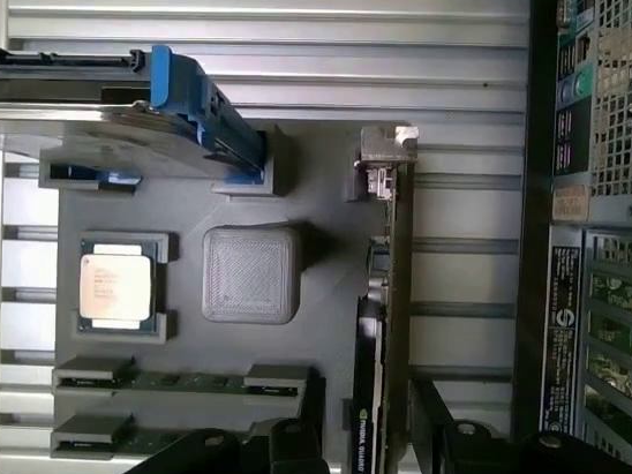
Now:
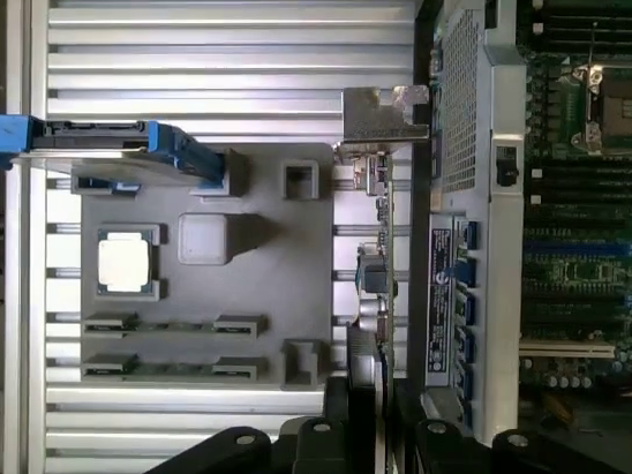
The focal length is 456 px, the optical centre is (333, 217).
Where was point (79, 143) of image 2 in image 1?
[18, 91]
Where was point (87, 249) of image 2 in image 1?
[64, 267]
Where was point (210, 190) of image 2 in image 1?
[242, 186]
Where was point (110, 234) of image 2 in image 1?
[97, 246]
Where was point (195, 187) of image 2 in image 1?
[221, 181]
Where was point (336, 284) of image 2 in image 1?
[415, 321]
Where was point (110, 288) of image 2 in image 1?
[96, 324]
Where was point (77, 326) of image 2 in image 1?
[47, 371]
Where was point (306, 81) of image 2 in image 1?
[377, 33]
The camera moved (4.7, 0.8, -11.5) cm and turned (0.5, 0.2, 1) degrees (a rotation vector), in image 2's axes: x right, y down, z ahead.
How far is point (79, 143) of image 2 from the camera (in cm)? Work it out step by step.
In image 1: (18, 91)
Lens distortion: small
Corrected for the turn = (18, 91) rotated by (-0.5, -0.2, -1) degrees = (14, 100)
Shift in x = 14 − 79 = -65 px
Pixels from centre = 14 − 333 = -319 px
Depth = (focal length × move right − pixels from centre × move ahead) ÷ shift = (456 × 4.7 − (-319) × (-11.5)) ÷ (-65) = (2143.2 − 3668.5) ÷ (-65) = -1525.3 ÷ (-65) = 23.5 cm
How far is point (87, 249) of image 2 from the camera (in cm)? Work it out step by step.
In image 1: (64, 267)
Lens distortion: small
Corrected for the turn = (64, 267) rotated by (-0.5, -0.2, -1) degrees = (63, 276)
Shift in y = 276 − 249 = 27 px
Pixels from centre = 276 − 217 = 59 px
Depth = (focal length × move down − pixels from centre × move ahead) ÷ shift = (456 × 0.8 − 59 × (-11.5)) ÷ 27 = (364.8 − (-678.5)) ÷ 27 = 1043.3 ÷ 27 = 38.6 cm
